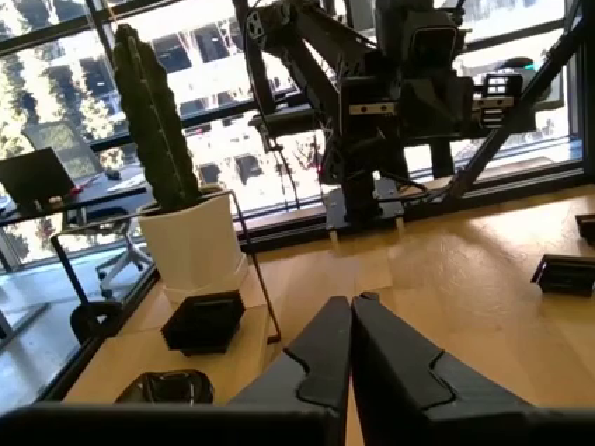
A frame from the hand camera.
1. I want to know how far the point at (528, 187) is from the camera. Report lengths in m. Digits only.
0.690
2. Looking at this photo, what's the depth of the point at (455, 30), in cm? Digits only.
47.6
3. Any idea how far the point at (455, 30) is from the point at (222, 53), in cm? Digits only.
288.1
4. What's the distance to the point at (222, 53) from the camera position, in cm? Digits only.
311.5
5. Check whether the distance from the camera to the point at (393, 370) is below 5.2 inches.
yes
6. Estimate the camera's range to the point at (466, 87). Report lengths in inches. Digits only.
18.9
